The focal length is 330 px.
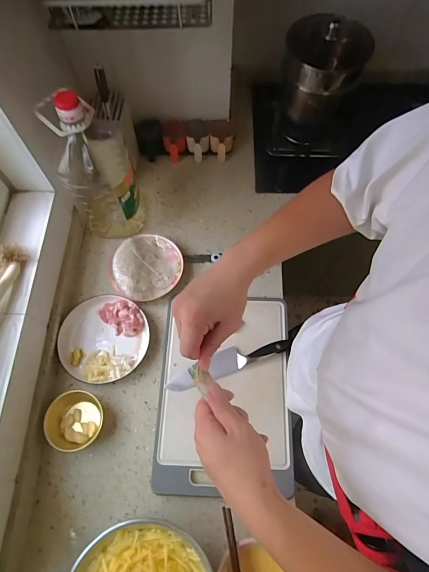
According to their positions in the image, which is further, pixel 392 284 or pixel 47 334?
pixel 47 334

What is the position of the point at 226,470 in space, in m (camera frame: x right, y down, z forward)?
(0.012, 0.184, 0.322)

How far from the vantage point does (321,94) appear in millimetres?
828

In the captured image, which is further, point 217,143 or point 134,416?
point 217,143

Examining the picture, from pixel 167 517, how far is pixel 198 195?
77.3cm

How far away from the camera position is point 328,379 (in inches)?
16.71

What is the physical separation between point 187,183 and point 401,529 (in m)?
0.874

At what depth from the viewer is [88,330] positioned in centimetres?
76.7

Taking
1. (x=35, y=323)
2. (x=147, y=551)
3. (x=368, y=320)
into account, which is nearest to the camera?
(x=368, y=320)

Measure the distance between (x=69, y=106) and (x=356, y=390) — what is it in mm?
637

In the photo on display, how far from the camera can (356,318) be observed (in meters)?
0.384

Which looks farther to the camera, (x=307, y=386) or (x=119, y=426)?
(x=119, y=426)

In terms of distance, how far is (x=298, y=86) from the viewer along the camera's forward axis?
0.850 m

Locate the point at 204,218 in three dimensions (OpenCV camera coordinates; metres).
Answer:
(-0.026, -0.181, 0.909)

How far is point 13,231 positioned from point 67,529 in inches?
24.19

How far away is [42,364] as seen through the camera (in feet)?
2.282

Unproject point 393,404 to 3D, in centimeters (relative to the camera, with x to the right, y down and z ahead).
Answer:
(16.3, 10.9, 29.6)

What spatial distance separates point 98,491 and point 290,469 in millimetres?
388

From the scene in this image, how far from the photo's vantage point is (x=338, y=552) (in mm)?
309

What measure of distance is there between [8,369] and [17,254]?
229mm

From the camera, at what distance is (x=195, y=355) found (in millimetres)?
375

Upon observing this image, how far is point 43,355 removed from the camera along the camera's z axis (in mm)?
701

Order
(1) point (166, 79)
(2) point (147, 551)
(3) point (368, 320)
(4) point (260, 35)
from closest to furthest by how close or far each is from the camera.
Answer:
(3) point (368, 320), (2) point (147, 551), (1) point (166, 79), (4) point (260, 35)
